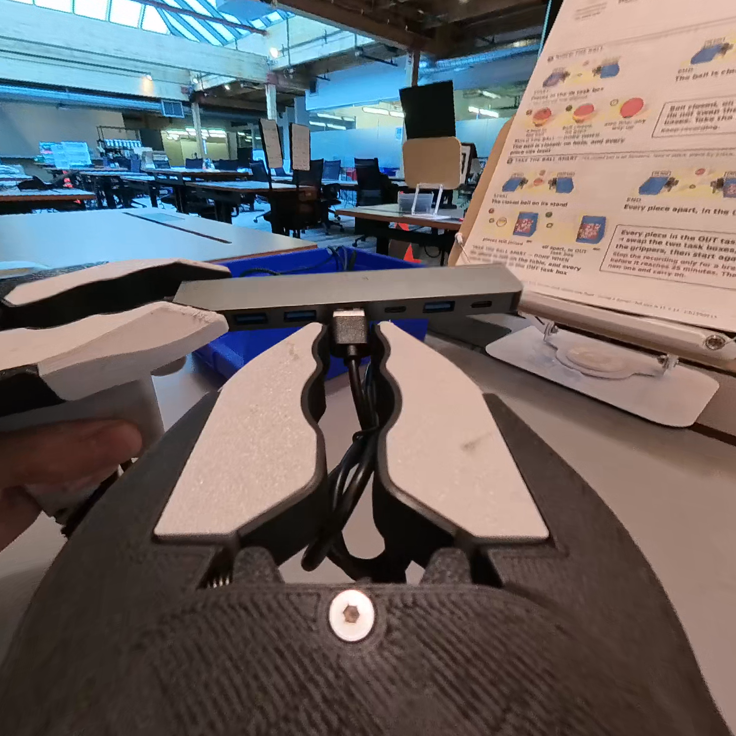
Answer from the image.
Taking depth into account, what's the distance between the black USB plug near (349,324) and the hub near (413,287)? approx. 32 millimeters
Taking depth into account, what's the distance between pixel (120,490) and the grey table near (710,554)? approx. 343 millimeters
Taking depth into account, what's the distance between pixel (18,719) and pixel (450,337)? approx. 550 millimeters
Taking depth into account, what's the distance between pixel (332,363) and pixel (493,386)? approx. 185 millimeters
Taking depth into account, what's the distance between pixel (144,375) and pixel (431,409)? approx. 96 millimeters
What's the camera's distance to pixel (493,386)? approx. 440 millimeters
